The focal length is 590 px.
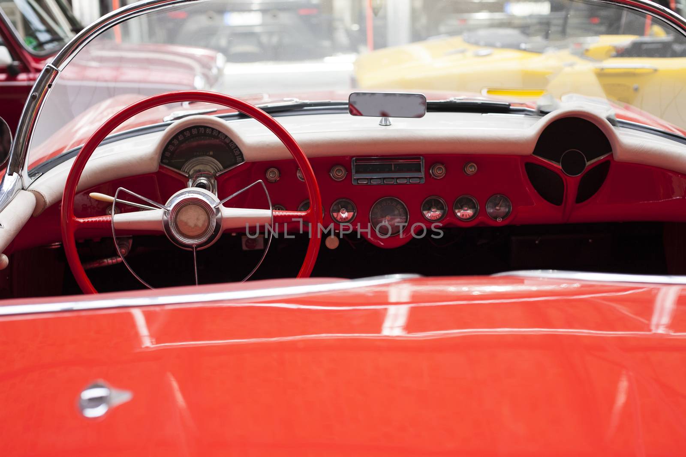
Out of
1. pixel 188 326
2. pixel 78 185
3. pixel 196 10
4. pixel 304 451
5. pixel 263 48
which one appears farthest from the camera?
pixel 263 48

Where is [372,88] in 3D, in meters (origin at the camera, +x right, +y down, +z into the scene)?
(0.11, -0.52, 2.19)

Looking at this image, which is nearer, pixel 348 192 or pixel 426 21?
pixel 348 192

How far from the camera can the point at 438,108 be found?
2197 mm

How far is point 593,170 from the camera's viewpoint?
202 cm

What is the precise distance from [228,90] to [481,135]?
92cm

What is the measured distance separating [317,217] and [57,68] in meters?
0.91

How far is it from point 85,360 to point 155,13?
149cm

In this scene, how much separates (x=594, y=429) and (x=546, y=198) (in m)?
1.41

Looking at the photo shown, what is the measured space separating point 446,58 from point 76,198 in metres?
3.36

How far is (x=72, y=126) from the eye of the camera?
2219mm

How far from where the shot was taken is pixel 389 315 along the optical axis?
99cm

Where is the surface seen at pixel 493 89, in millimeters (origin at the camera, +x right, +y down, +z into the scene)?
(646, -595, 2520)

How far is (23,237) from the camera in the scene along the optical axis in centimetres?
174

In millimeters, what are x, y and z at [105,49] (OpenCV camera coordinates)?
(-1138, -860, 2816)

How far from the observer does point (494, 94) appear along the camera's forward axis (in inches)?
95.8

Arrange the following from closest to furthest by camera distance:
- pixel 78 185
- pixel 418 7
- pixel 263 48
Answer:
1. pixel 78 185
2. pixel 418 7
3. pixel 263 48

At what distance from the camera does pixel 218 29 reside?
326 cm

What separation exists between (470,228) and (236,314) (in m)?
1.53

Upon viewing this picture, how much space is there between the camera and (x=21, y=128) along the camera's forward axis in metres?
1.70

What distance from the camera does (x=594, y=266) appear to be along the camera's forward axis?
94.7 inches

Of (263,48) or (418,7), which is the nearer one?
(418,7)
